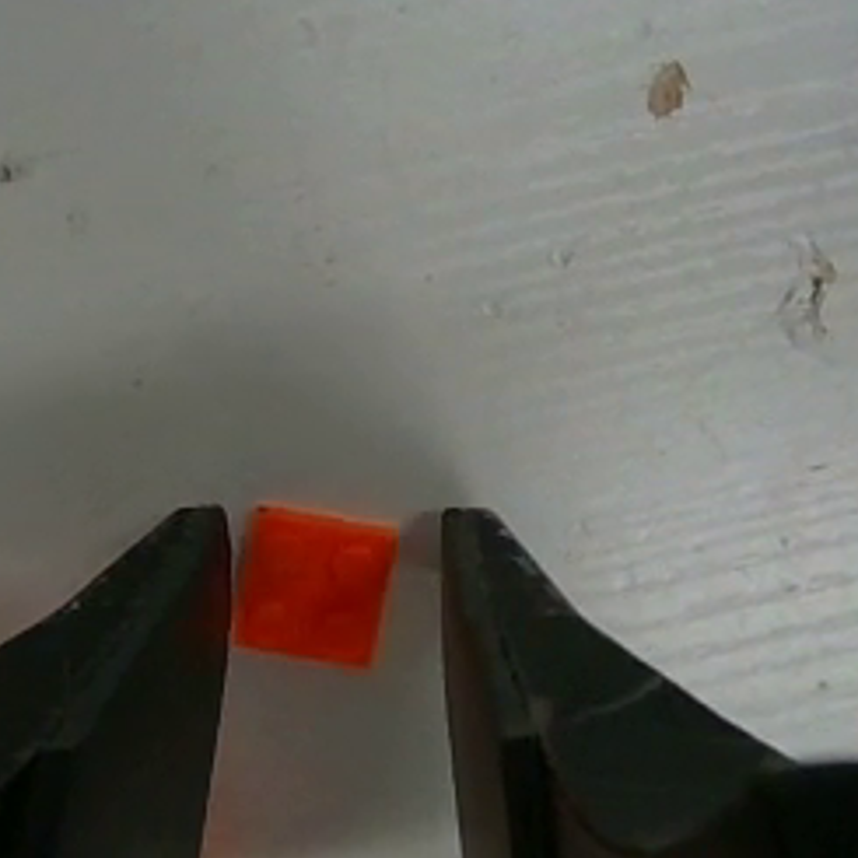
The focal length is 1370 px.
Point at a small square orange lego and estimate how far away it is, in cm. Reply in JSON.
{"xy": [316, 569], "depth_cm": 15.4}
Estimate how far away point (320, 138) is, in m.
0.146
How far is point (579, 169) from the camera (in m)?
0.147
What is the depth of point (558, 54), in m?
0.145
